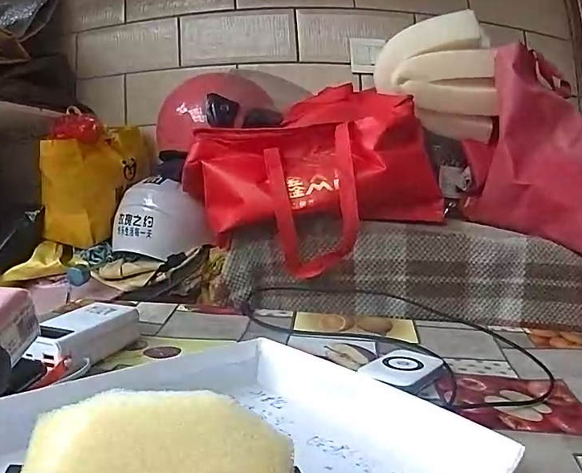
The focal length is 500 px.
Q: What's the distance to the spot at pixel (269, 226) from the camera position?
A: 0.767 m
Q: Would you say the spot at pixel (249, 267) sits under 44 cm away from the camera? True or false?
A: false
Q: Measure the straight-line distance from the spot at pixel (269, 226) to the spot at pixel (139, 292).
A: 0.258 m
